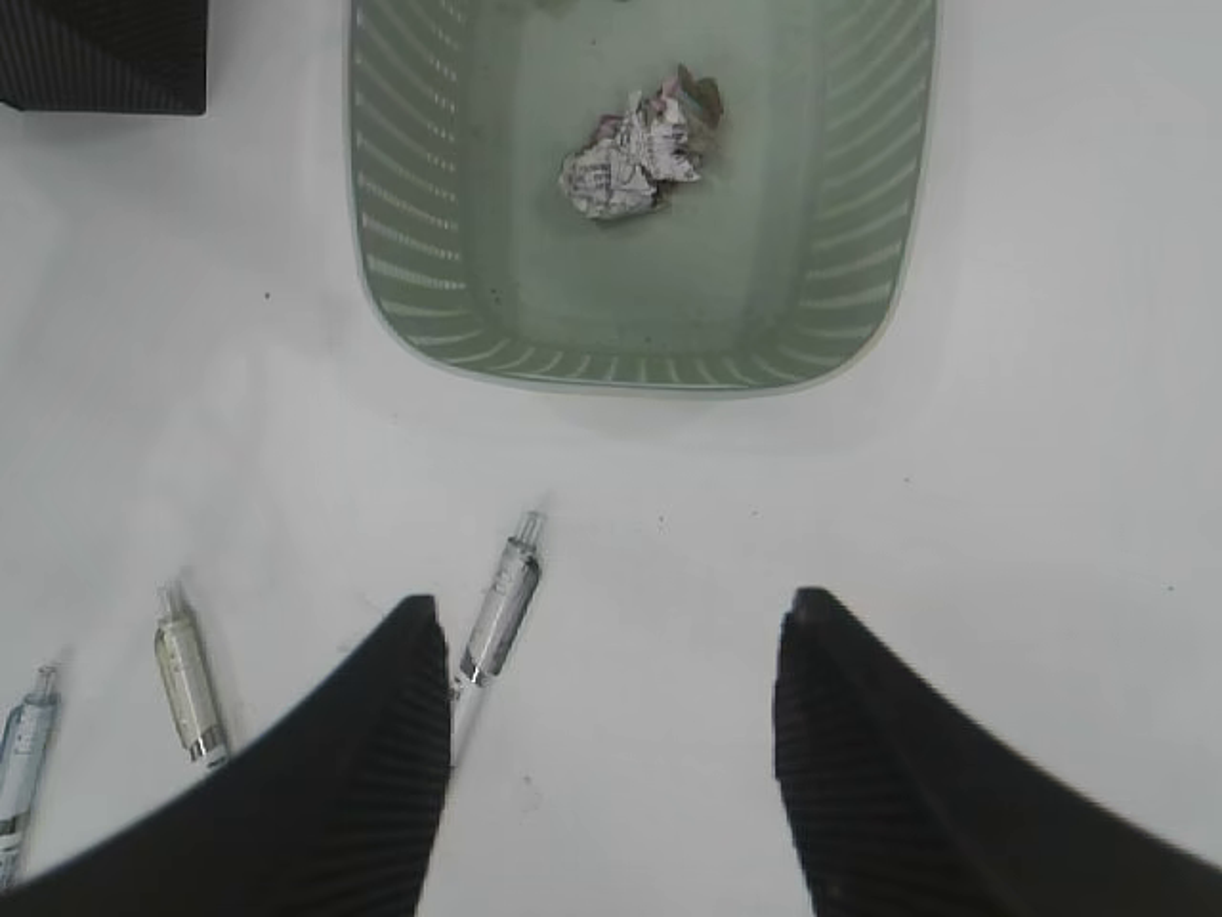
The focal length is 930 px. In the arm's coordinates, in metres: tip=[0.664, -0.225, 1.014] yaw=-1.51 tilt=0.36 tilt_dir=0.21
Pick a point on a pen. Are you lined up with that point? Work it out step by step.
Pen: pixel (506, 600)
Where the gripper would land: (627, 447)
Error right in the image: about -0.043 m
Error up in the image: about -0.053 m
Image right, in the arm's axes = (cos(yaw), sin(yaw)) = (cos(-1.51), sin(-1.51)) = (0.061, -0.998)
Image up, in the arm's axes = (-sin(yaw), cos(yaw)) = (0.998, 0.061)
Move = error right * image right + error up * image up = -0.043 * (0.061, -0.998) + (-0.053) * (0.998, 0.061) = (-0.056, 0.040) m
Target = tip + move = (0.664, -0.225) + (-0.056, 0.040) = (0.608, -0.185) m
Distance to move = sqrt((-0.056)^2 + 0.040^2) = 0.069 m
Lined up (within 0.02 m)? 0.069 >= 0.02, so no
